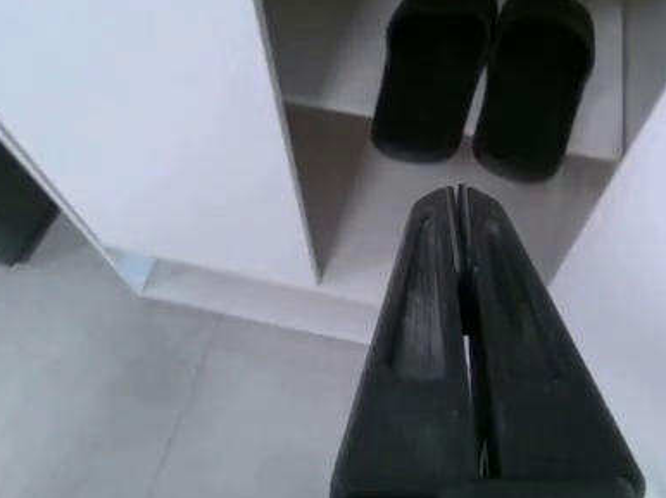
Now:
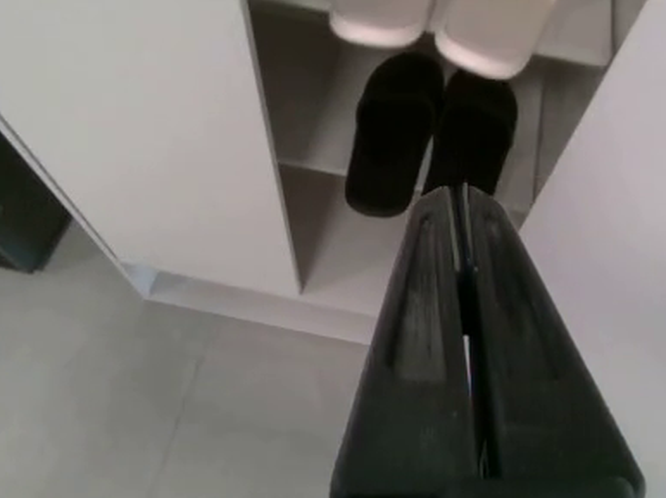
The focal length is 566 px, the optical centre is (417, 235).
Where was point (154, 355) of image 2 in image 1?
[147, 360]
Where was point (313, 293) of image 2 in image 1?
[333, 284]
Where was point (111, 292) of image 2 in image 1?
[101, 287]
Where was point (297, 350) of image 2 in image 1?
[313, 354]
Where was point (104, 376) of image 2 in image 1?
[89, 384]
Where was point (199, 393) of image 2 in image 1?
[198, 405]
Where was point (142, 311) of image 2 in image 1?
[135, 308]
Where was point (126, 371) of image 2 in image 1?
[115, 378]
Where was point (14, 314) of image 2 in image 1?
out of view
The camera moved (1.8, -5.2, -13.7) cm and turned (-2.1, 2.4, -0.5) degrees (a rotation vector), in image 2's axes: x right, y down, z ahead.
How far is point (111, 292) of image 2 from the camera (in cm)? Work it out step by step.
Same point in image 1: (101, 287)
Lens distortion: small
With the camera's turn undone = (101, 287) rotated by (2.1, -2.4, 0.5) degrees = (70, 264)
Parallax in x = 70 - 111 = -41 px
Pixels from centre = 70 - 417 = -347 px
Depth = (focal length * move right - pixels from centre * move ahead) / parallax = (566 * 1.8 - (-347) * (-13.7)) / (-41) = (1018.8 - 4753.9) / (-41) = -3735.1 / (-41) = 91.1 cm
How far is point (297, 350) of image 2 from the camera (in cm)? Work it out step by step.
Same point in image 1: (313, 354)
Lens distortion: small
With the camera's turn undone = (313, 354) rotated by (2.1, -2.4, 0.5) degrees = (288, 332)
Parallax in y = 332 - 350 = -18 px
Pixels from centre = 332 - 235 = 97 px
Depth = (focal length * move down - pixels from centre * move ahead) / parallax = (566 * (-5.2) - 97 * (-13.7)) / (-18) = (-2943.2 - (-1328.9)) / (-18) = -1614.3 / (-18) = 89.7 cm
